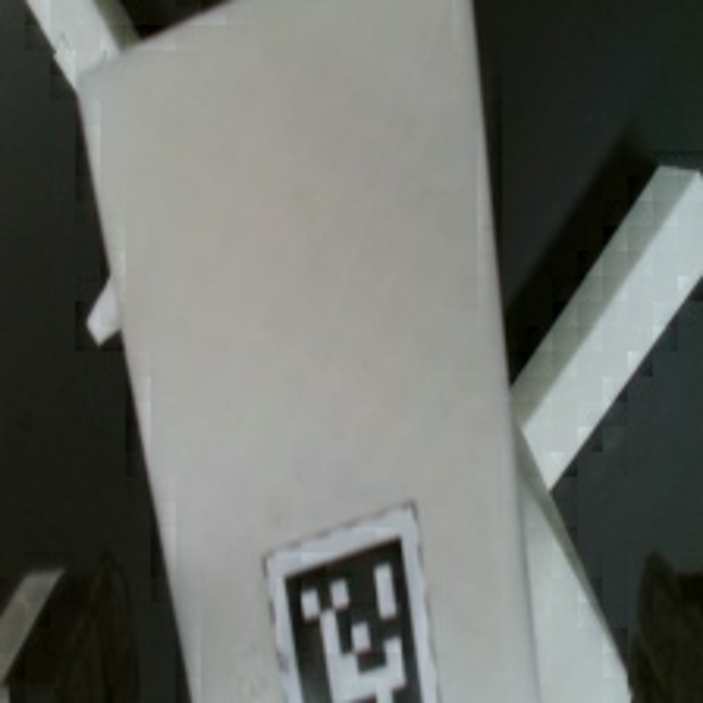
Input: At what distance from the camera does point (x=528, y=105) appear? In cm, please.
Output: 22.7
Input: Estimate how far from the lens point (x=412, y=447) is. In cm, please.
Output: 7.7
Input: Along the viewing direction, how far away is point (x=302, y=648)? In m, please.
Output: 0.083
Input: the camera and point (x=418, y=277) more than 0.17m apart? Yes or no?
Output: No
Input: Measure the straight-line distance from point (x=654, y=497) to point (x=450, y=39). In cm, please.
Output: 23.5
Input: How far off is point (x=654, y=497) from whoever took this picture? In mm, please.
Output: 249
